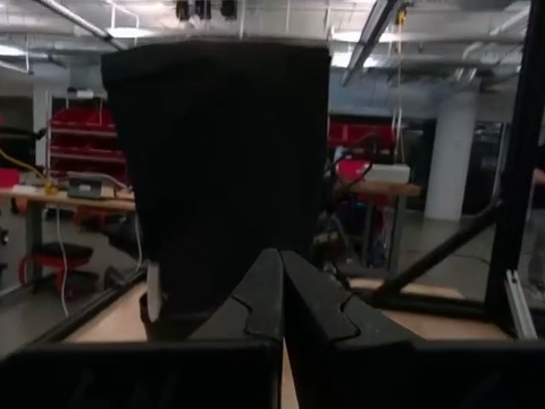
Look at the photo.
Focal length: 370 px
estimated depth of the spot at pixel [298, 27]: 172.5 in
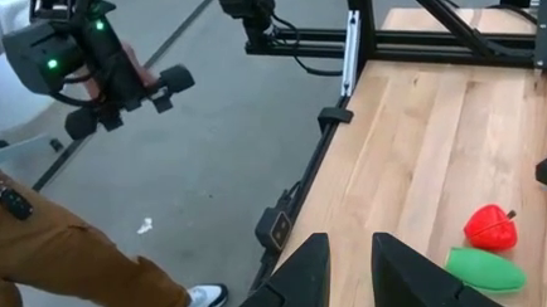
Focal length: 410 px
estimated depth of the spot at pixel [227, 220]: 70.7 in
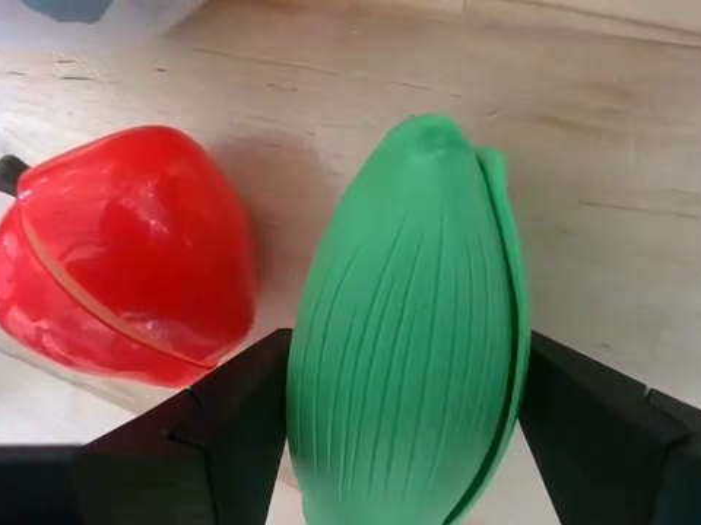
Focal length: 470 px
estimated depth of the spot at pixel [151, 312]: 3.8 in
